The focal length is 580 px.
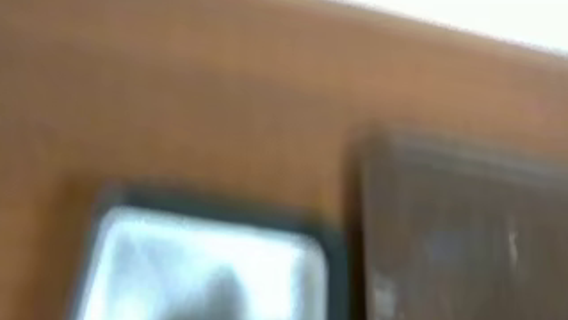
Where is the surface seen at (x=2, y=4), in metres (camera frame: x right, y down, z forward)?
(-0.245, -0.135, 0.533)

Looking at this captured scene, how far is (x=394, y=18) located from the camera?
0.67 m

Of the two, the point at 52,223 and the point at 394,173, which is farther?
the point at 394,173

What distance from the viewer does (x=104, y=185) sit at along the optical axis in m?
0.46

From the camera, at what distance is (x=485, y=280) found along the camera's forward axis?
493mm

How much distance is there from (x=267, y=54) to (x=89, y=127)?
19.1cm

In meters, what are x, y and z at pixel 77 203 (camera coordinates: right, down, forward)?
(-0.153, 0.033, 0.441)

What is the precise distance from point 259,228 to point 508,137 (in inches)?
12.28

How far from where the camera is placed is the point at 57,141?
1.533 feet

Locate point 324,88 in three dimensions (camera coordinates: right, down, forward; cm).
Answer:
(4.1, -7.0, 57.7)

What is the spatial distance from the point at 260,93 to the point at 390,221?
170mm

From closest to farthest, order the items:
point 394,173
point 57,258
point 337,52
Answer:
1. point 57,258
2. point 394,173
3. point 337,52

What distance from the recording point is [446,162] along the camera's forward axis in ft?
1.84

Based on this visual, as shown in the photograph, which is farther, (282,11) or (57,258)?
(282,11)

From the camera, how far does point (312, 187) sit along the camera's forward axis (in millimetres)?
504

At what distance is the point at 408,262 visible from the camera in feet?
1.59

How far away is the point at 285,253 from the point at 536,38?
474 mm

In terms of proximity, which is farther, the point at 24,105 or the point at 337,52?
the point at 337,52

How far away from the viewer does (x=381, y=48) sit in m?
0.63

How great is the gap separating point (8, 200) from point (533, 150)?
50.1 centimetres

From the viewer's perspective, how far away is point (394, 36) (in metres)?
0.65

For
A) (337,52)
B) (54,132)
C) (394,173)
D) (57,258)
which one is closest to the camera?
(57,258)

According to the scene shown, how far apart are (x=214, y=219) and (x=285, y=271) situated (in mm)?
67
